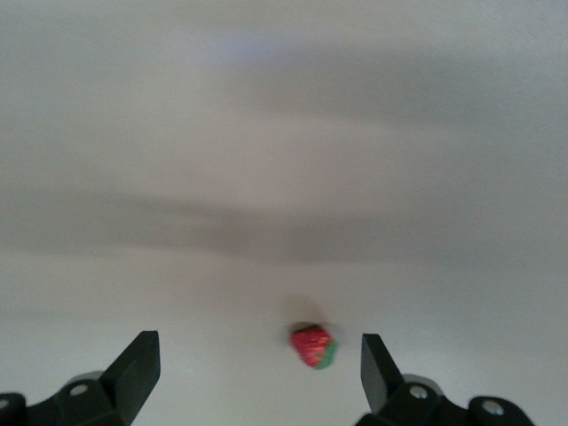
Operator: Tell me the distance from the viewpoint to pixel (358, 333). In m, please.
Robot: 0.290 m
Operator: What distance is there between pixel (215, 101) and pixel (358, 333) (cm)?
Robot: 21.6 cm
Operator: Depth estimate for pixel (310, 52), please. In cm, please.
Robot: 17.9 cm
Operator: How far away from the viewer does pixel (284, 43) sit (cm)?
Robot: 17.6 cm
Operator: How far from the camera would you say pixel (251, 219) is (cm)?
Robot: 22.9 cm
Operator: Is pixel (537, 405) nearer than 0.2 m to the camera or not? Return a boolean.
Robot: False
